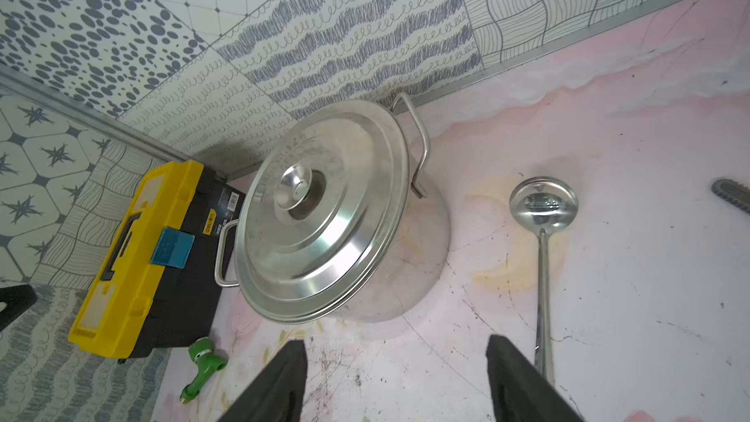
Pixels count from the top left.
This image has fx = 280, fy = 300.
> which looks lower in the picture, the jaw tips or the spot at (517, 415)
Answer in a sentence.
In the picture, the spot at (517, 415) appears lower than the jaw tips.
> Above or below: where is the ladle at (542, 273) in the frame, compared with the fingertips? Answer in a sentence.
In the frame, the ladle at (542, 273) is above the fingertips.
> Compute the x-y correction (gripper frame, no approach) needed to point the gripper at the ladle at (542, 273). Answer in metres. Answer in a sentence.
In the end effector's frame, pointing the fingers straight at the ladle at (542, 273) calls for a shift of 0.177 metres to the right and 0.141 metres down.
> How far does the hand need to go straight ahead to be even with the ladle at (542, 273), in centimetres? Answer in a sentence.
For the fingertips to be even with the ladle at (542, 273), the arm must advance 19.9 centimetres.
